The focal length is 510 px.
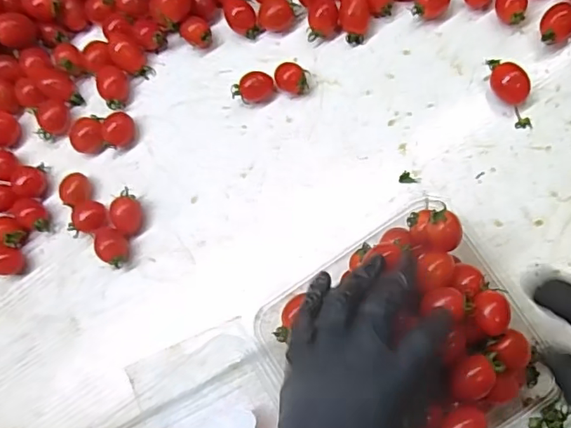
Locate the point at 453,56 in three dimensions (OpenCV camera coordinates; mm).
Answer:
(146, -134, 439)

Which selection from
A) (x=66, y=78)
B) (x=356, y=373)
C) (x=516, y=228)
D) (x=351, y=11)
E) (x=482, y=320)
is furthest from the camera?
(x=66, y=78)

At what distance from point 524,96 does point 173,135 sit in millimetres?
304

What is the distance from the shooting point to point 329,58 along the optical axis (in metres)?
0.466

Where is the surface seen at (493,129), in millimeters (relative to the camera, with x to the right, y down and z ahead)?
(176, -70, 415)

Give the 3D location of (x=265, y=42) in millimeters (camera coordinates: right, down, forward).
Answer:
(-13, -150, 487)

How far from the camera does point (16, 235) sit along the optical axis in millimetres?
483

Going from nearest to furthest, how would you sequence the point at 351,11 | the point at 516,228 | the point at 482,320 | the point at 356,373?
the point at 356,373
the point at 482,320
the point at 516,228
the point at 351,11

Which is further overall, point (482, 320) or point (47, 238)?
point (47, 238)

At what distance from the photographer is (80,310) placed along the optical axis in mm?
470

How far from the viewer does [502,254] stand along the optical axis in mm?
384

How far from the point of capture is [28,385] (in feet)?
1.520

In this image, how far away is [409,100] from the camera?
17.33 inches

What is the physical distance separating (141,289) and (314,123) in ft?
0.681

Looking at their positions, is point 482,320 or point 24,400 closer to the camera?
point 482,320

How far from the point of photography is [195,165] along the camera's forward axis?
0.472m

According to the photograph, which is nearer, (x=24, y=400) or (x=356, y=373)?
(x=356, y=373)

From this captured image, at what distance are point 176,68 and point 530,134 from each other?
319 millimetres

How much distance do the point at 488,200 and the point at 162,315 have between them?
0.289m

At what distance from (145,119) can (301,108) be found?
14.3cm

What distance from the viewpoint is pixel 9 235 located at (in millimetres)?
479

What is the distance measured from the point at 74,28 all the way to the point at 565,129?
1.460ft

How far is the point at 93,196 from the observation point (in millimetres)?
486
